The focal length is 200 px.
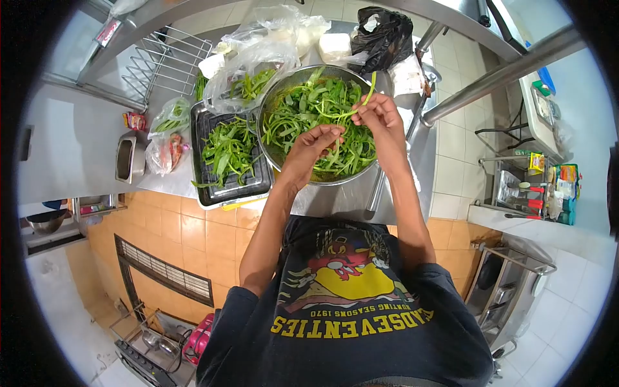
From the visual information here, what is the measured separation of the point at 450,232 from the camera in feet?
4.578

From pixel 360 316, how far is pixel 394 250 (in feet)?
0.796

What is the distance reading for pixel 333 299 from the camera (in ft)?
0.821

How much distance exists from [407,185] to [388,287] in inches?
6.58

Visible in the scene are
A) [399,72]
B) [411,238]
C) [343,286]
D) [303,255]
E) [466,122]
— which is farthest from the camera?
[466,122]

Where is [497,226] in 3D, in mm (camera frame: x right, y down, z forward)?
(1340, 256, 1043)

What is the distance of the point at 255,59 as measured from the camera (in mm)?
389

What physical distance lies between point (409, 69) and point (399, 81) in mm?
53

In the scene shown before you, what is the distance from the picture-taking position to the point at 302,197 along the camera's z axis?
1.817 ft

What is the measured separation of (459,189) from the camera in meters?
1.382

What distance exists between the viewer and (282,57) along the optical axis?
16.36 inches

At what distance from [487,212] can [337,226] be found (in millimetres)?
1443

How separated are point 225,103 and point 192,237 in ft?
4.931

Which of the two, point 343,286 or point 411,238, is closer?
point 343,286

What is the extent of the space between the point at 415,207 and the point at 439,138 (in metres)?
1.413

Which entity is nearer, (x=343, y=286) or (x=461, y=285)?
(x=343, y=286)

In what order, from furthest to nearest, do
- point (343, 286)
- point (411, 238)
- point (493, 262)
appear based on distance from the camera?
point (493, 262), point (411, 238), point (343, 286)

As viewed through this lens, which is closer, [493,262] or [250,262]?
[250,262]

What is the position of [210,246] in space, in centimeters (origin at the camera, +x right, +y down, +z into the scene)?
(-94.7, 46.2, 146.4)

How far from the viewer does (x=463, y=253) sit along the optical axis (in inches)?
56.53

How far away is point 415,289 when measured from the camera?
30.2cm

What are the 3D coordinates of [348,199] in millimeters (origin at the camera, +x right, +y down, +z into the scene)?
(78, 18, 552)

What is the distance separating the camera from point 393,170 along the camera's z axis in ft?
1.003
